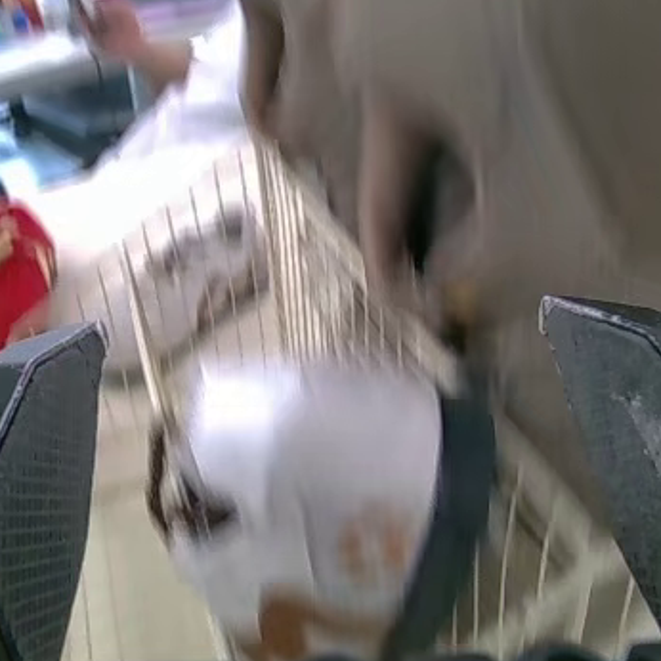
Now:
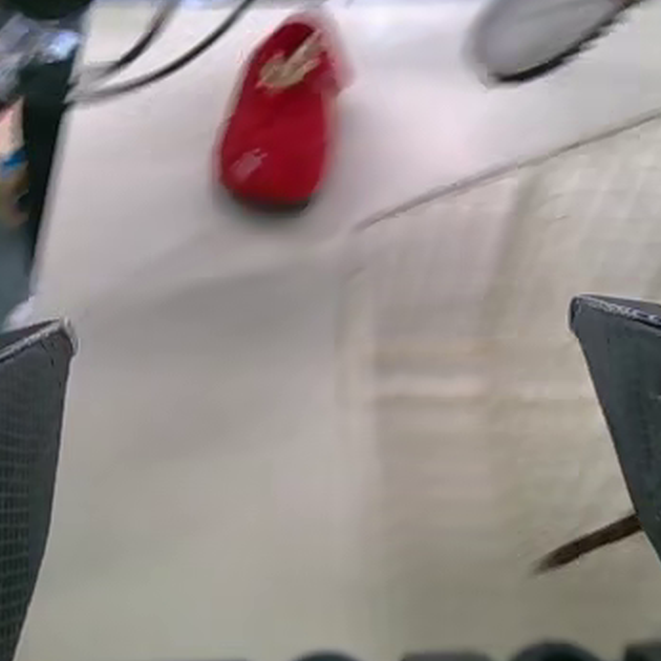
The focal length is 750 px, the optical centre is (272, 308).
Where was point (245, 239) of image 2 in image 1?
out of view
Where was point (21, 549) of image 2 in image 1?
on the gripper
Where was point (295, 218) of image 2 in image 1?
hidden
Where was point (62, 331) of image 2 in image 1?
on the gripper
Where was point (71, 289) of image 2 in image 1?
out of view
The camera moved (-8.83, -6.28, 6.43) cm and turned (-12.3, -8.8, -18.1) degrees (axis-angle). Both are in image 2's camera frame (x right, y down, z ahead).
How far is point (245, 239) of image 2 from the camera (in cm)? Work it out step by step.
In image 1: out of view, so can't triangulate
Depth by eye ≈ 45.7 cm
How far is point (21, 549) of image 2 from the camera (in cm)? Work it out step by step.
In image 1: it moves with the camera, so can't triangulate
Depth by eye ≈ 7.8 cm
